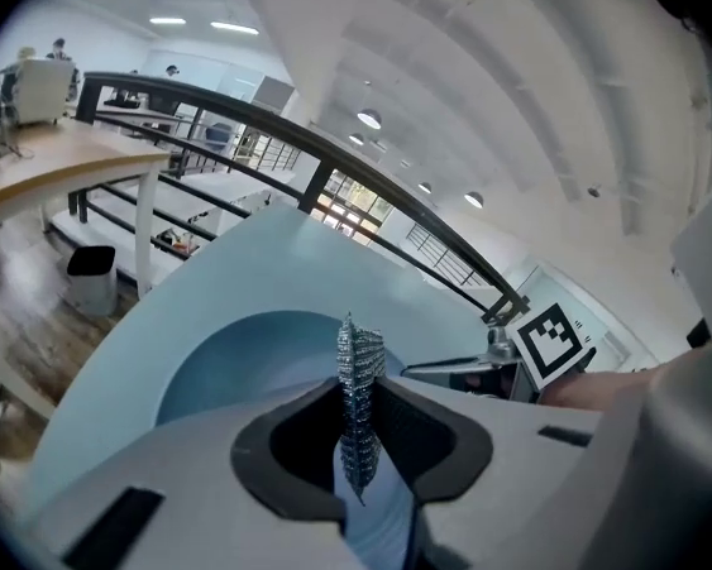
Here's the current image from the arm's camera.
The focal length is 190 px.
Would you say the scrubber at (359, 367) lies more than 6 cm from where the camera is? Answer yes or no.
yes
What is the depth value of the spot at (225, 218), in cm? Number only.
291.9
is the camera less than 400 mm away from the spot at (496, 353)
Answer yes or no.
yes
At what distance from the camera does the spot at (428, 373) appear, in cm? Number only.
18.9
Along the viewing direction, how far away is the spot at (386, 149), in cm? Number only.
546.5
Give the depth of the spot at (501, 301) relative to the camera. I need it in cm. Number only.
119.8
